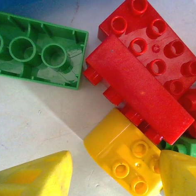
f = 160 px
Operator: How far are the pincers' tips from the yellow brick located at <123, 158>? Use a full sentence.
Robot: The yellow brick located at <123, 158> sits 0.004m from the gripper's fingertips.
